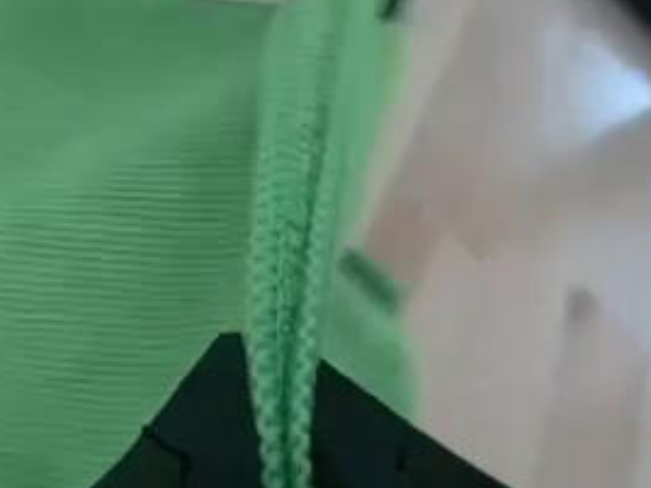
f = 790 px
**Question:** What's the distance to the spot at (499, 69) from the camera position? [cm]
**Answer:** Looks like 36.0 cm.

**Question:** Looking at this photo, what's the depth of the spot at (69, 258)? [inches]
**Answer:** Looks like 7.1 in.

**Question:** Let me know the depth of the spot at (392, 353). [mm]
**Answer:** Estimated at 248 mm.

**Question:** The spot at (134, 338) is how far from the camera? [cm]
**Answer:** It's about 18.1 cm away.

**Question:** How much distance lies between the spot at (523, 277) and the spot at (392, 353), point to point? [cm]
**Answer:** ~8.3 cm

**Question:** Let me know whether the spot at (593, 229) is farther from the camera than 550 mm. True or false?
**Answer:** false

